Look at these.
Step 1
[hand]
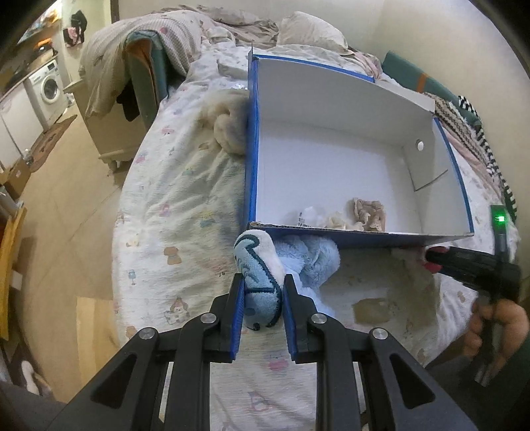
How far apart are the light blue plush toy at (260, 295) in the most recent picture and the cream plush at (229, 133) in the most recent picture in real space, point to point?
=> 26.1 cm
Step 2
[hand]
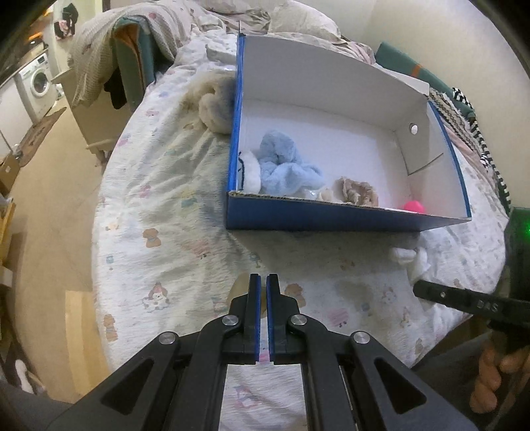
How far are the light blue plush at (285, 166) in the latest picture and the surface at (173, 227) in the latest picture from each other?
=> 14.6 cm
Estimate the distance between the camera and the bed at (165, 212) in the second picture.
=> 22.4 cm
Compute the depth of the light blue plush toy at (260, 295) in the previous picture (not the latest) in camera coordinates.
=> 10.7 cm
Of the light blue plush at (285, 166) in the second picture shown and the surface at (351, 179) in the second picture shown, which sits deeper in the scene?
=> The surface at (351, 179) in the second picture shown
